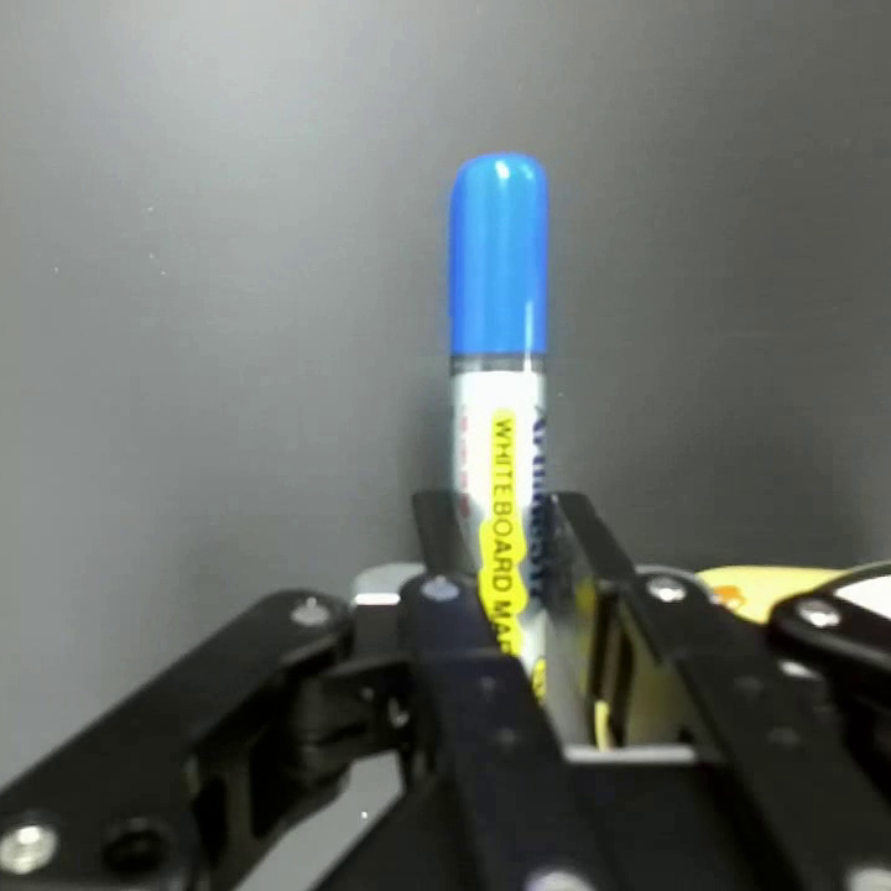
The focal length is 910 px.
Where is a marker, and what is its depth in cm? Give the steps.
Location: (500, 189)
Edge pixels: (453, 424), (544, 425)
Span in pixels = sqrt((544 - 453)**2 + (425 - 424)**2) = 91 px
Real span ~ 1.7 cm
Distance = focal length * real span / span in pixels = 910 * 1.7 / 91 = 17.0 cm
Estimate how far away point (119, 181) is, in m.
0.27
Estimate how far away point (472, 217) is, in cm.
17.0
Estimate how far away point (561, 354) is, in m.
0.28
